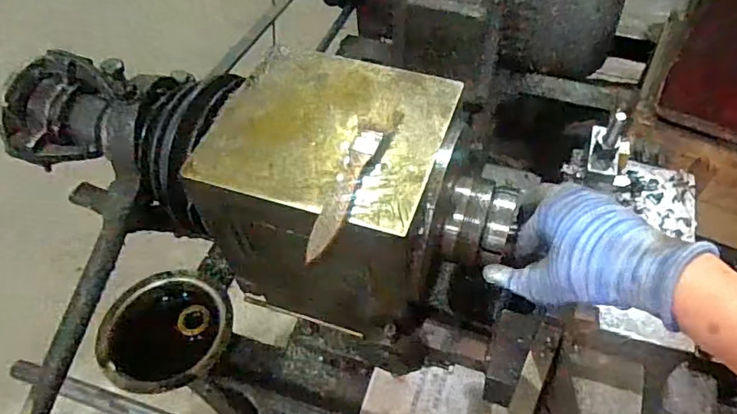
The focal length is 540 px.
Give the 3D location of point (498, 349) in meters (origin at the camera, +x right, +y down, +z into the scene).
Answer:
(0.112, 0.122, 0.458)

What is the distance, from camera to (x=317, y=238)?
350 mm

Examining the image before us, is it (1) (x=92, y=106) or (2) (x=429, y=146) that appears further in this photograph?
(1) (x=92, y=106)

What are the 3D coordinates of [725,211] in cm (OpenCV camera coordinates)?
(42.3, 0.5, 60.6)

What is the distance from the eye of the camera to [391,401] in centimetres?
57.0

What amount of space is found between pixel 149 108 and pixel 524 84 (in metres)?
0.60

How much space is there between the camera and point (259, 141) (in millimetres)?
412

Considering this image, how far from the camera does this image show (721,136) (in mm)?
533

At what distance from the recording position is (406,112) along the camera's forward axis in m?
0.42

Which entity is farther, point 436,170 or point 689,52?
point 689,52

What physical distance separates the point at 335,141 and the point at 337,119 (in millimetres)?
23

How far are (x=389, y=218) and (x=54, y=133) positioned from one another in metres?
0.35

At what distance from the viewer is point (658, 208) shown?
462mm

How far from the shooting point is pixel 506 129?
123.6cm

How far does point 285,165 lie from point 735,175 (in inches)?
19.48

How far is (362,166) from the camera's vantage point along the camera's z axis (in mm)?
381

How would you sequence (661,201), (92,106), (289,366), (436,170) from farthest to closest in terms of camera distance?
1. (289,366)
2. (92,106)
3. (661,201)
4. (436,170)

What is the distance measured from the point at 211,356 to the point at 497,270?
1.117ft

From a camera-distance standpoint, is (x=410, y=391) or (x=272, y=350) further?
(x=272, y=350)

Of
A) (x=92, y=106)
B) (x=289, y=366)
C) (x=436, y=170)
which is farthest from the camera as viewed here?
(x=289, y=366)

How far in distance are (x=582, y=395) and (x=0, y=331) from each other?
5.342ft

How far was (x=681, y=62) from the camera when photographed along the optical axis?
1.653 ft

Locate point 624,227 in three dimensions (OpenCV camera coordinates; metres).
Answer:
(0.161, 0.013, 0.327)
